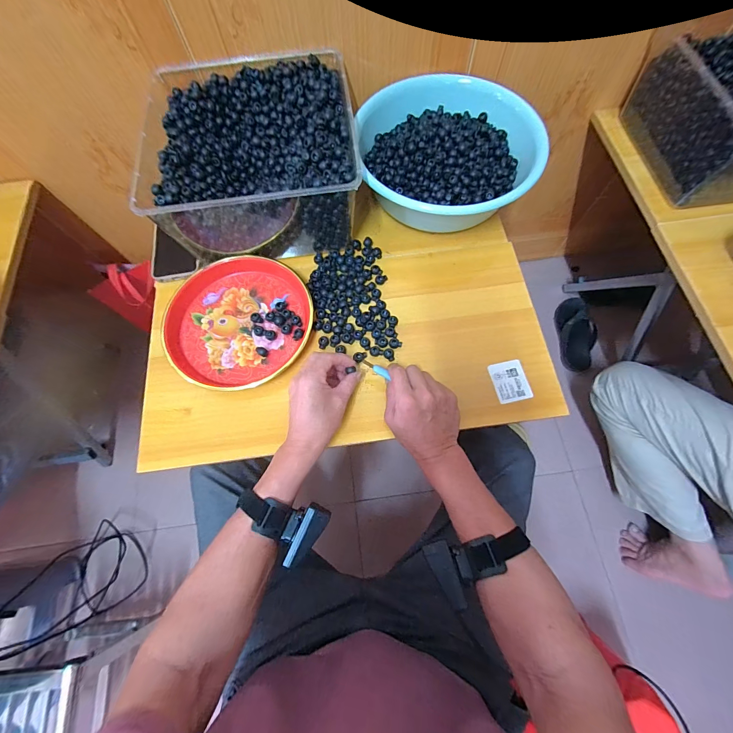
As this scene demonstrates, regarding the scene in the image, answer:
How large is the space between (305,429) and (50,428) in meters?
0.841

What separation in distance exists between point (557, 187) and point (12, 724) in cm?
135.8

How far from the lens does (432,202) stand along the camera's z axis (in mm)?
495

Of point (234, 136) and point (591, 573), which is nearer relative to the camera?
point (234, 136)

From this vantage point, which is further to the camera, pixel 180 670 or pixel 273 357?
pixel 273 357

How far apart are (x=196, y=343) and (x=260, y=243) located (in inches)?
7.13

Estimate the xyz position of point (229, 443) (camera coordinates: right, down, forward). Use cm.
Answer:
(-18.9, 10.7, 45.3)

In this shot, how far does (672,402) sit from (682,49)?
55.3 centimetres

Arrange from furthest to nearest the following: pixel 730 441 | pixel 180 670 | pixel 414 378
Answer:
1. pixel 730 441
2. pixel 414 378
3. pixel 180 670

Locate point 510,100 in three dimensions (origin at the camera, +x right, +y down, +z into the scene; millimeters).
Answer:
(205, -380, 467)

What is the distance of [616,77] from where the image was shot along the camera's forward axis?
0.551 meters

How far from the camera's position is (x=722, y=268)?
0.490m

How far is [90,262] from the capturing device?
0.804m

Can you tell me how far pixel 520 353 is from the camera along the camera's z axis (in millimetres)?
475

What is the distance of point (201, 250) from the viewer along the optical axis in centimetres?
49.9

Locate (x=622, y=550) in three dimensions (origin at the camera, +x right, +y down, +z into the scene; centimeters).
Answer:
(61.1, 43.9, 77.9)

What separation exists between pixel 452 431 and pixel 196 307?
42.5 cm

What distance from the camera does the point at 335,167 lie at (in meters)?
0.434

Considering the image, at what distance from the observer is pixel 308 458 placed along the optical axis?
0.384 m

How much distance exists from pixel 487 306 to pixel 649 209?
321 mm

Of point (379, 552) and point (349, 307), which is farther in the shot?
point (379, 552)

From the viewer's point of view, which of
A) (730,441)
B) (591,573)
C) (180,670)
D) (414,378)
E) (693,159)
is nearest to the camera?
(180,670)

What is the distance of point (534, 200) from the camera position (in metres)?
0.801
